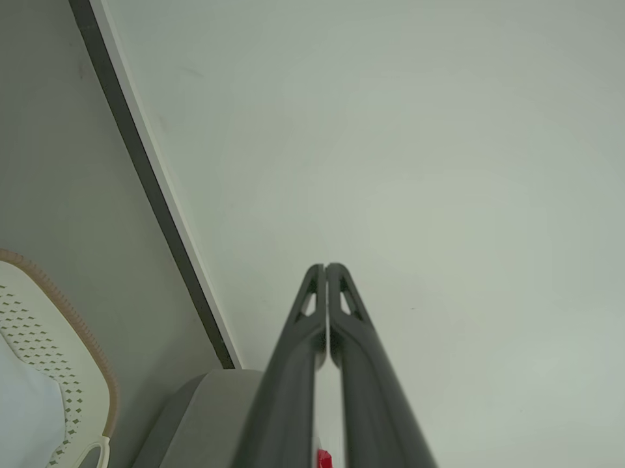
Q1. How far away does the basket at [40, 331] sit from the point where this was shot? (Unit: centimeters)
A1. About 38.7 cm

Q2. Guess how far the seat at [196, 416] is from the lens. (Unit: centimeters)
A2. About 62.8 cm

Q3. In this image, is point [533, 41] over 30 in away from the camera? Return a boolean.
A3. False

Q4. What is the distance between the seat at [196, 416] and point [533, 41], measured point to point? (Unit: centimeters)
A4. About 93.2 cm

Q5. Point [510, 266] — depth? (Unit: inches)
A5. About 28.9 in

